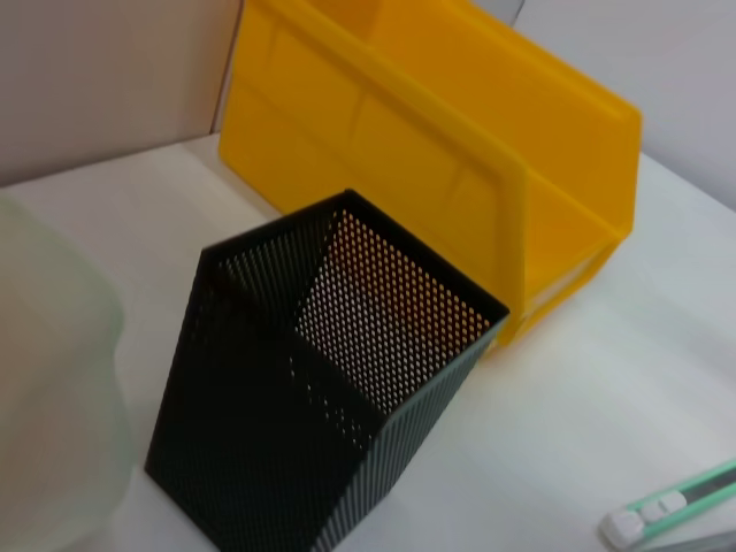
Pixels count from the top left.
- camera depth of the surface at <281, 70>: 14.4 inches.
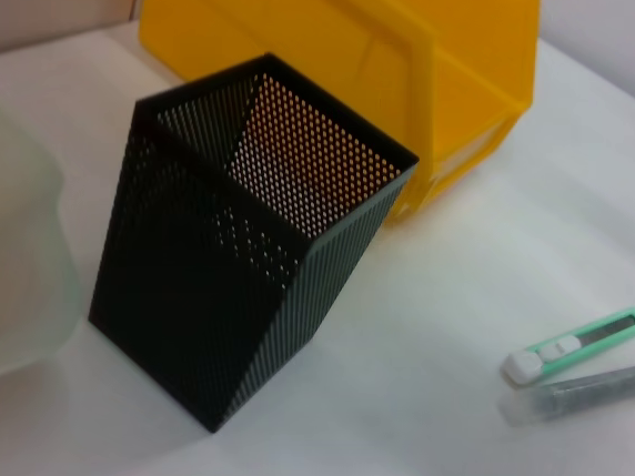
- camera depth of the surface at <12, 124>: 10.4 inches.
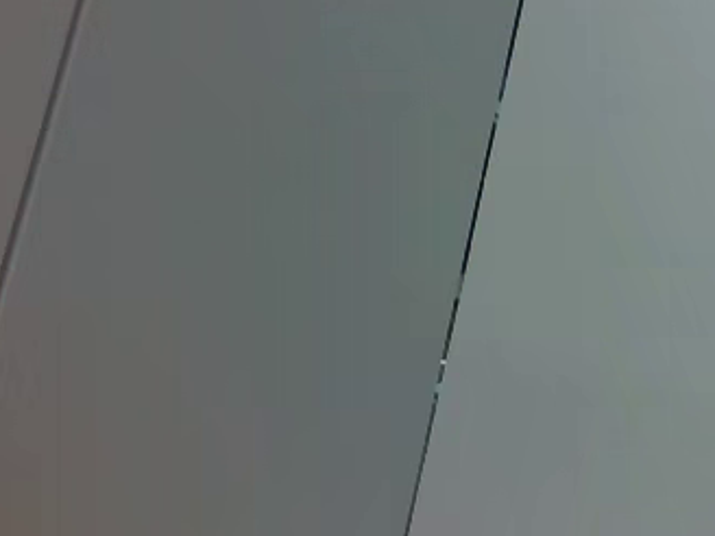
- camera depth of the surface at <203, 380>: 25.0 inches.
